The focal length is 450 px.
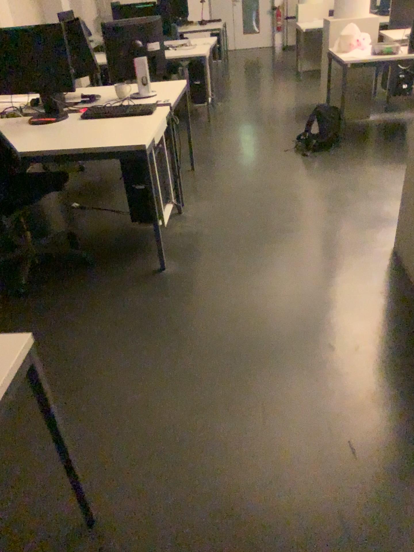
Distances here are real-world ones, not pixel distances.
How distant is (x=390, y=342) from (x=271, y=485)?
0.85 metres

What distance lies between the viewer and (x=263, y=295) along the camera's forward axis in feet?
7.67

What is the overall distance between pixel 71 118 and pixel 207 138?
212 centimetres

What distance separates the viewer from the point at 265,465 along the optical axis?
1512mm

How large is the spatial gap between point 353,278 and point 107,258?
4.77 ft

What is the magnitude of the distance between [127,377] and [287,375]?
0.66 metres

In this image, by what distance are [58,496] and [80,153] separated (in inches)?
62.5

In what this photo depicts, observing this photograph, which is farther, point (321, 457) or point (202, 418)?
point (202, 418)

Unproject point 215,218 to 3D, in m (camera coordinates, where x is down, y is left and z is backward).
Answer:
(-0.36, -0.07, -3.16)

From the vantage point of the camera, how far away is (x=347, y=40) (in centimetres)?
412

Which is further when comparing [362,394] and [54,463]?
[362,394]

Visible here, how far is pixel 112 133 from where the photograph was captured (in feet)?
8.23

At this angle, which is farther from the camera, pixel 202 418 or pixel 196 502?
pixel 202 418

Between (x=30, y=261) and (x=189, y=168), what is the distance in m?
1.76

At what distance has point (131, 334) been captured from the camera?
2.16 metres

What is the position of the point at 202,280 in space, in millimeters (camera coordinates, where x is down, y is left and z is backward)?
(57, 19, -2508)

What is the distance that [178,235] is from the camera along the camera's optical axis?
3.00 meters

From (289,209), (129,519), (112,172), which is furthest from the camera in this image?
(112,172)

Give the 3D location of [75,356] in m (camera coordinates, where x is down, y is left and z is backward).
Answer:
(0.39, 0.59, -2.06)

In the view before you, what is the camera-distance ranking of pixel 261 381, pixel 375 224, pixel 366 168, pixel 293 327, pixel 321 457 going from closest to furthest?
pixel 321 457
pixel 261 381
pixel 293 327
pixel 375 224
pixel 366 168

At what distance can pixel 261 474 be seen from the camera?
149 centimetres

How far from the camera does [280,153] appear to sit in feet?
13.7

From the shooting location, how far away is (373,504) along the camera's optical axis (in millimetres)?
1373
